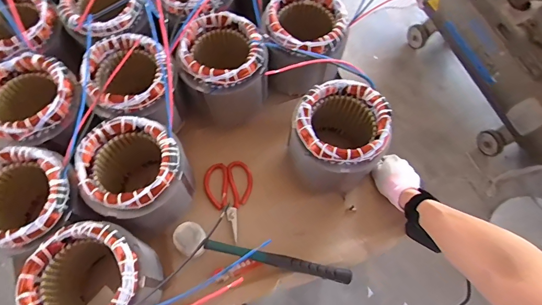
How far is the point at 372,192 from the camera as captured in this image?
65.9cm

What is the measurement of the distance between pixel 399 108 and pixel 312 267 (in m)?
1.281

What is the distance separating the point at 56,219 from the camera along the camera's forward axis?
488 millimetres

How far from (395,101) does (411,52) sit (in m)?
0.256

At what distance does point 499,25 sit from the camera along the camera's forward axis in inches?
52.15

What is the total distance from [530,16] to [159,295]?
1.555m

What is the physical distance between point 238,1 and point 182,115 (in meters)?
0.251

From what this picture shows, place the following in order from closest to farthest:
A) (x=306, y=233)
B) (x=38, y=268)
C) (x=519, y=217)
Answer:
(x=38, y=268) < (x=306, y=233) < (x=519, y=217)

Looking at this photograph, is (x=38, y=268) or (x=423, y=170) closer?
(x=38, y=268)

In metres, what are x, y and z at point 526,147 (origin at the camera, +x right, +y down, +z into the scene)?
(1.030, -0.019, 1.460)

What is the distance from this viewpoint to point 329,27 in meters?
0.657

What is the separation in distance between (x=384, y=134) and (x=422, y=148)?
118.7 centimetres

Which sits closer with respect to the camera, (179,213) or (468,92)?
(179,213)

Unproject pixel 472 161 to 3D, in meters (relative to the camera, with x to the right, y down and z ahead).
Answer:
(0.868, 0.038, 1.551)

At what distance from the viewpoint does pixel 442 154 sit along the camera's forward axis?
5.196 feet

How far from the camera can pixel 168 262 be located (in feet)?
1.969

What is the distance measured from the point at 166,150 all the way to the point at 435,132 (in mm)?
1426

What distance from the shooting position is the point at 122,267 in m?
0.450

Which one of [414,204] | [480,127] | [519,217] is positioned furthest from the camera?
[480,127]

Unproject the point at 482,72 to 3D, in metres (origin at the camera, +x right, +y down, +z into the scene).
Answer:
(0.900, -0.338, 1.539)

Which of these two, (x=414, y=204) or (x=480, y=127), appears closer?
(x=414, y=204)

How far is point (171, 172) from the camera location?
20.33 inches

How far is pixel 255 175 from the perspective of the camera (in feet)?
2.409
